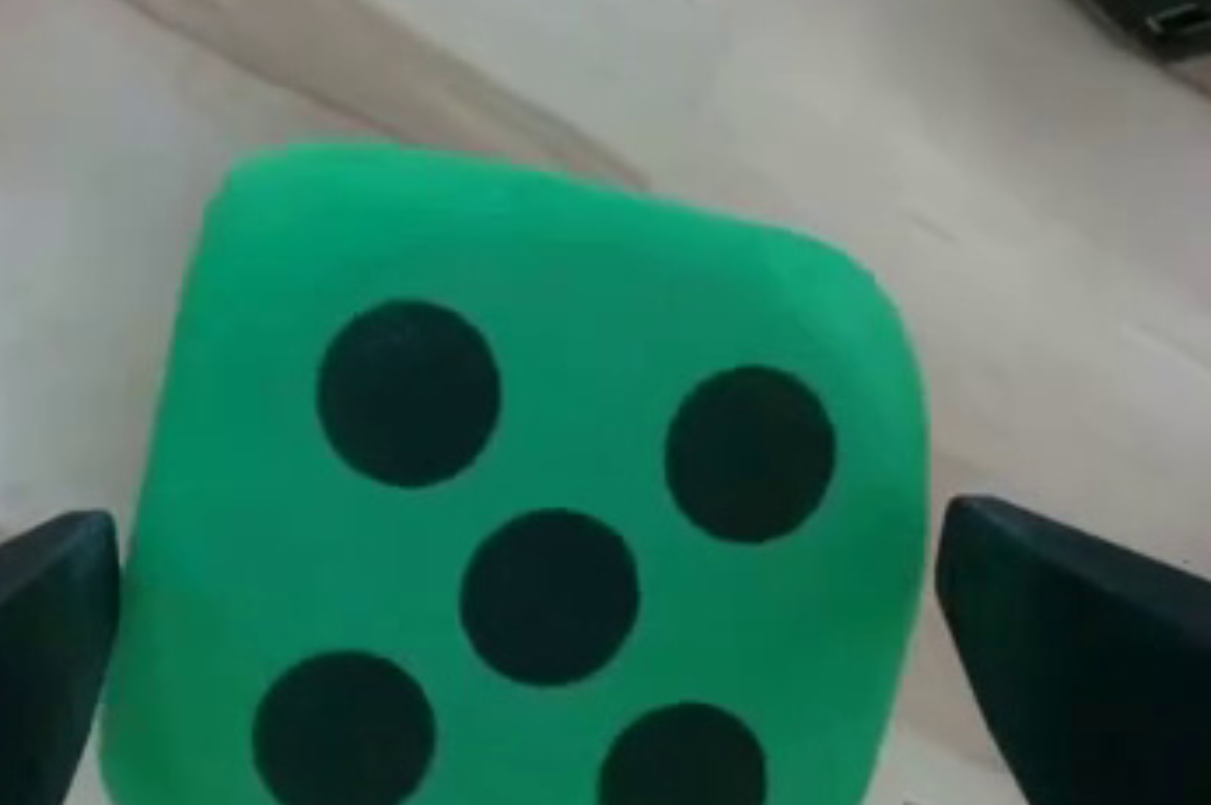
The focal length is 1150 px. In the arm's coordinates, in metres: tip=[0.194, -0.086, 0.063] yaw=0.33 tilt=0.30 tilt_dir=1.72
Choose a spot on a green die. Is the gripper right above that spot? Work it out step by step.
Green die: at (537, 509)
Going straight down, the gripper lands at: (559, 569)
Error right in the image: about -0.002 m
Error up in the image: about 0.006 m
Image right, in the arm's axes = (cos(yaw), sin(yaw)) = (cos(0.33), sin(0.33)) = (0.946, 0.324)
Image up, in the arm's axes = (-sin(yaw), cos(yaw)) = (-0.324, 0.946)
Move = error right * image right + error up * image up = -0.002 * (0.946, 0.324) + 0.006 * (-0.324, 0.946) = (-0.004, 0.005) m
Target = tip + move = (0.194, -0.086) + (-0.004, 0.005) = (0.190, -0.081) m
Distance to move = sqrt((-0.004)^2 + 0.005^2) = 0.006 m
Lined up (within 0.02 m)? 0.006 < 0.02, so yes
